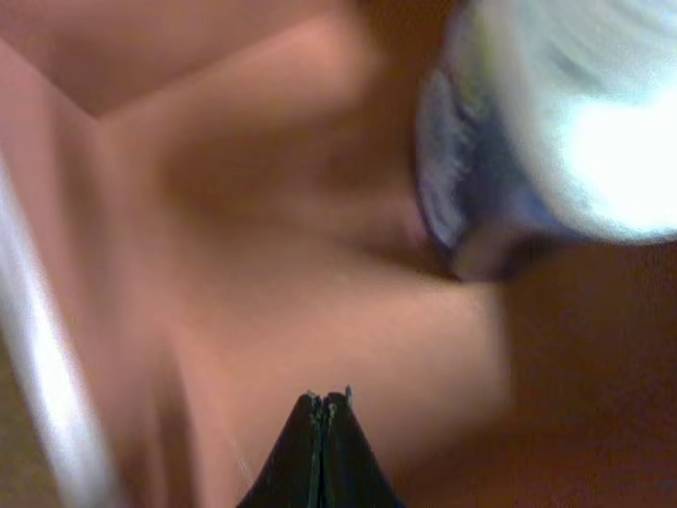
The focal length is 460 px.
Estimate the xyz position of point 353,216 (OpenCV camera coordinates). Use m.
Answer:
(0.006, -0.015, 0.180)

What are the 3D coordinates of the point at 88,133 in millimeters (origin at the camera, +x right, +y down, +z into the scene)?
(-97, -47, 173)

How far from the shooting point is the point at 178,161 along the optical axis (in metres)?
0.18

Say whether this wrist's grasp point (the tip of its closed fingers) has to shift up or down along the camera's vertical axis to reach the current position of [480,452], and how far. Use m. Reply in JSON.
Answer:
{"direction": "down", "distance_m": 0.037}

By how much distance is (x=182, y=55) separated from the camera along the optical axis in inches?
6.92

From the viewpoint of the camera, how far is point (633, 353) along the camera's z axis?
0.17 meters

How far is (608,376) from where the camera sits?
16.8 cm

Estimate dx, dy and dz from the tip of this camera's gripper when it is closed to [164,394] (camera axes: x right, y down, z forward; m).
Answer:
(-0.053, 0.011, 0.050)

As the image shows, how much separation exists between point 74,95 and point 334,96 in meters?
0.10

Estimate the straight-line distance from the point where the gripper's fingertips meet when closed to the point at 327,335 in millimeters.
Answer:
78

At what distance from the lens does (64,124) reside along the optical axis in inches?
6.12

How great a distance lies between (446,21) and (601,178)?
14.4 centimetres

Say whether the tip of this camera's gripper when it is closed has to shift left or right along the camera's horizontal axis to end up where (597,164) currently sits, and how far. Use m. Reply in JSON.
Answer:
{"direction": "right", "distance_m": 0.044}

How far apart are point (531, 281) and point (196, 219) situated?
131 mm

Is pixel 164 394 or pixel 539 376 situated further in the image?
pixel 539 376

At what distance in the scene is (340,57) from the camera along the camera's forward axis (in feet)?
0.62

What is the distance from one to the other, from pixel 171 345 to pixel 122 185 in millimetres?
66

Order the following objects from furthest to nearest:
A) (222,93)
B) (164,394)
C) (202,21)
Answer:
(222,93) > (202,21) > (164,394)

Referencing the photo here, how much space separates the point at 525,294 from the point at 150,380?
0.443 feet

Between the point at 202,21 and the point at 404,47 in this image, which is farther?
the point at 404,47

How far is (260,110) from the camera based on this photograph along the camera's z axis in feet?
0.61

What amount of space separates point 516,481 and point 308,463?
124mm

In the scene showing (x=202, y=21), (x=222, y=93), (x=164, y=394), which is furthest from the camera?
(x=222, y=93)

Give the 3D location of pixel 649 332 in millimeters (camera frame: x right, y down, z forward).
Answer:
(115, 29, 170)

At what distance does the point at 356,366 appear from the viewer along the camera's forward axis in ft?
0.56

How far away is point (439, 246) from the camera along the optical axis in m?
0.17
